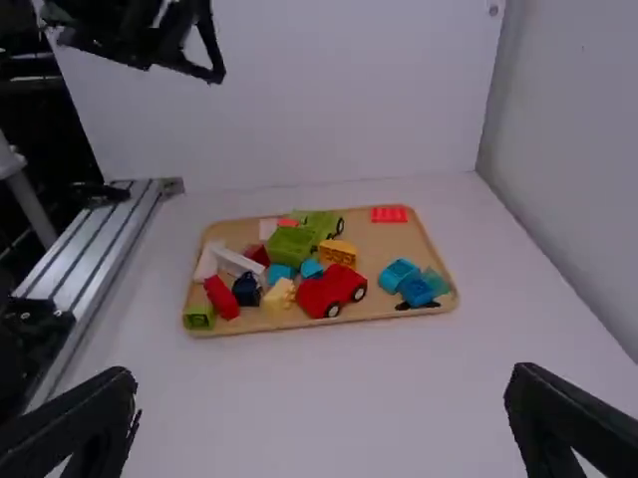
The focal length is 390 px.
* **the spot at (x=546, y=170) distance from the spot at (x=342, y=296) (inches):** 16
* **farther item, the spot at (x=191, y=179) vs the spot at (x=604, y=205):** spot at (x=191, y=179)
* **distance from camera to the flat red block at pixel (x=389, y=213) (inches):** 28
